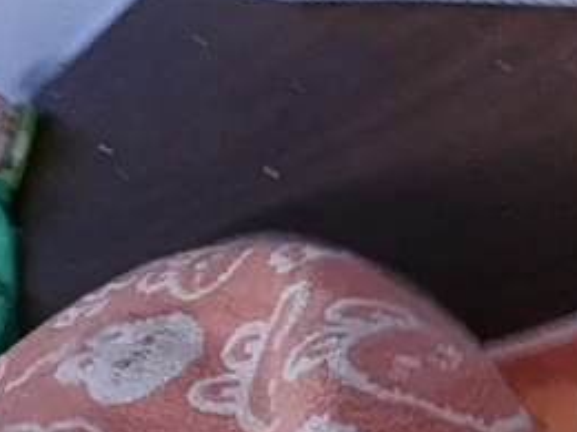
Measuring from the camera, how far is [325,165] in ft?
1.319

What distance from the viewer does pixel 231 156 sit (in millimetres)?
476

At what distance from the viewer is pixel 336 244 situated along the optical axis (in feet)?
1.228

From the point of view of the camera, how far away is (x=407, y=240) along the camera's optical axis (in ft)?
1.111

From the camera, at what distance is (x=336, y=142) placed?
400 millimetres

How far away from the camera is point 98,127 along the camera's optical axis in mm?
668

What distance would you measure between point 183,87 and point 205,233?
14.6 cm

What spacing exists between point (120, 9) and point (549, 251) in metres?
0.570

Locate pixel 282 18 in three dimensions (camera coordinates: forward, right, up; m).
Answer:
(0.483, -0.004, 0.129)

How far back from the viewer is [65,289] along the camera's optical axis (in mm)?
615

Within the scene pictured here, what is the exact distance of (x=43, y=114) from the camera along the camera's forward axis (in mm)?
813

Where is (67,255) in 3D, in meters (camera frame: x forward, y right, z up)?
(0.632, -0.191, -0.034)

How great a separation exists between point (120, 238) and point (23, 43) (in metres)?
0.395

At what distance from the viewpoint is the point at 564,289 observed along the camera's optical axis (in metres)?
0.268

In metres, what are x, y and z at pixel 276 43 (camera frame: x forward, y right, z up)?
(0.479, -0.008, 0.112)

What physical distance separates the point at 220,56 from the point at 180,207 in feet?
0.376
